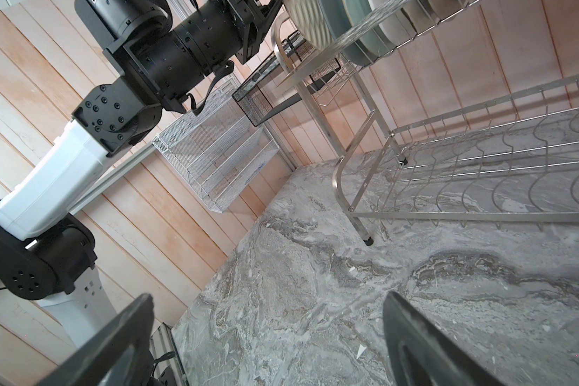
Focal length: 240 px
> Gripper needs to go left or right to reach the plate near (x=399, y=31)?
right
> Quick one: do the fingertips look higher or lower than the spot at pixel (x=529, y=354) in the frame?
higher
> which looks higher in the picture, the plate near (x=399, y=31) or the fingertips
the plate near (x=399, y=31)
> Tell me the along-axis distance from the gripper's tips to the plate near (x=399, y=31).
0.240 meters
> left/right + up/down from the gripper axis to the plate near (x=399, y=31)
right 0.143 meters; up 0.102 meters
